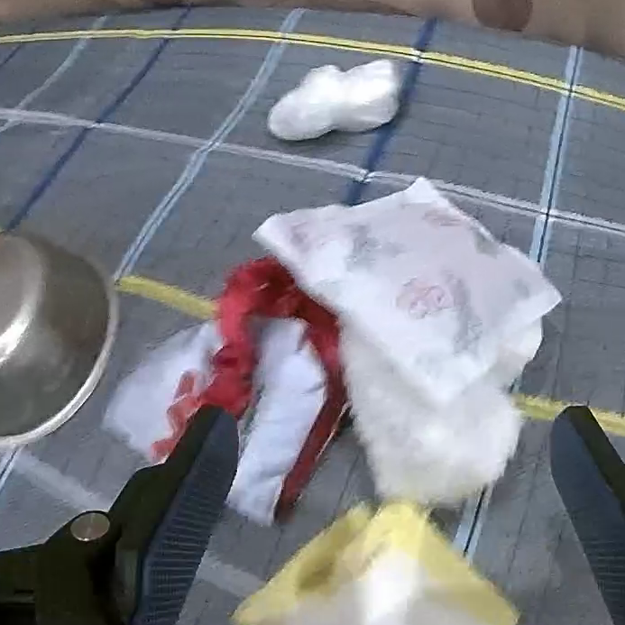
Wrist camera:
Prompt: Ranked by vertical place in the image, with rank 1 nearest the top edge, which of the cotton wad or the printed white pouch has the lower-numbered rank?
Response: the cotton wad

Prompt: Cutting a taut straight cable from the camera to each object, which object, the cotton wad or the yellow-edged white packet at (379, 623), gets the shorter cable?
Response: the yellow-edged white packet

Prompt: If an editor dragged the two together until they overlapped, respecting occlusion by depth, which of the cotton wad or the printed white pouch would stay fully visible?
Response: the printed white pouch

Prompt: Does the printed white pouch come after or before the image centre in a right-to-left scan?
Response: before

